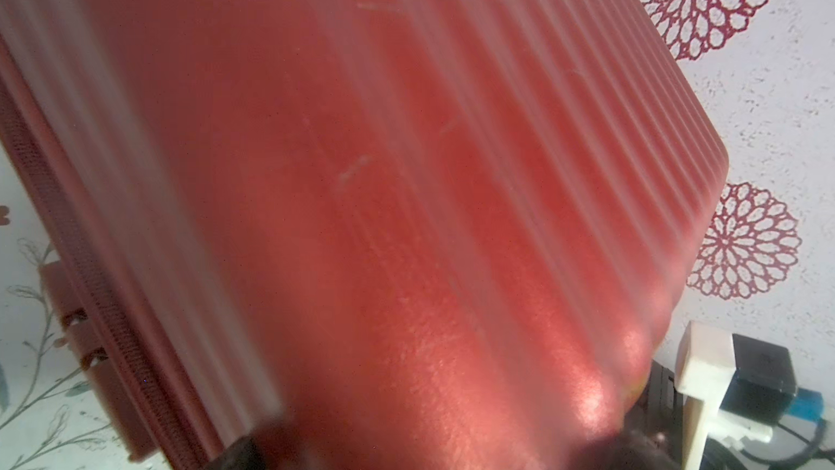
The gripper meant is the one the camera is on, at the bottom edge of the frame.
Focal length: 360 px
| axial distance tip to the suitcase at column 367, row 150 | 1.4 centimeters |
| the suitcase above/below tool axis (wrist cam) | up 7.0 centimeters |
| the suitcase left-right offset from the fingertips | left 1.7 centimeters |
